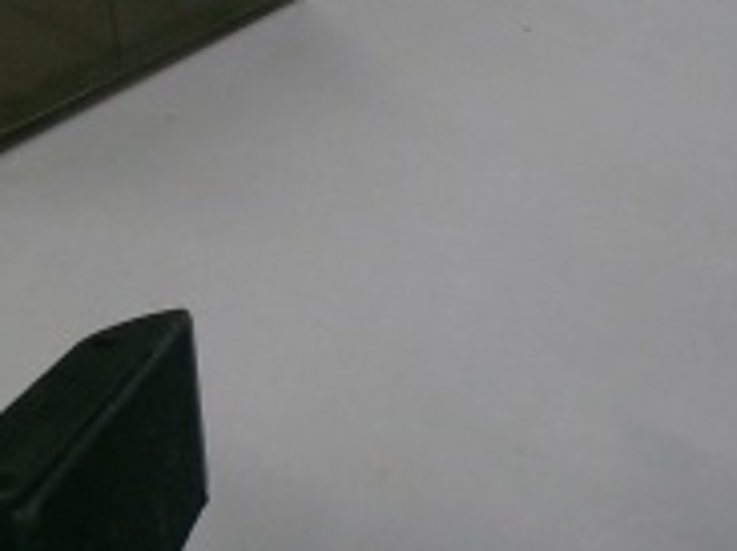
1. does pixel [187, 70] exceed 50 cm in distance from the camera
No
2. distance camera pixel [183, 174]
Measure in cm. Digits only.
20.2
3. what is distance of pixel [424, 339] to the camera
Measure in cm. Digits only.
16.6
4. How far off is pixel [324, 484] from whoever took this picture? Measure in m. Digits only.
0.142
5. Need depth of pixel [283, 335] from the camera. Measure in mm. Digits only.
166
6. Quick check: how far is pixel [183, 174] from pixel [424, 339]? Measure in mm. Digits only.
72
